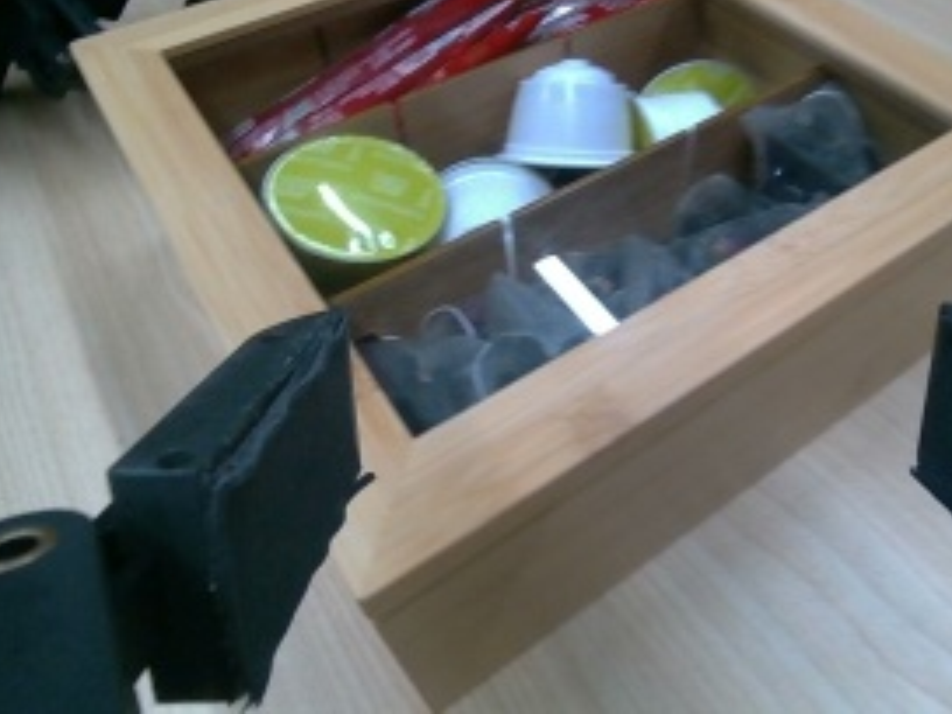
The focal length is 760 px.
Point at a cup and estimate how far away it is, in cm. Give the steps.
Position in the image: (572, 127)
Edges: (512, 113), (628, 113)
Span in the image = 628 - 512 = 116 px
Real span ~ 4.0 cm
Depth = focal length * real span / span in the image = 760 * 4.0 / 116 = 26.2 cm
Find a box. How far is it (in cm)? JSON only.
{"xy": [519, 505], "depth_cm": 15.0}
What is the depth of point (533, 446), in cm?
15.5
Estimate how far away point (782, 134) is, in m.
0.23
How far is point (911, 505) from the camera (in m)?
0.23
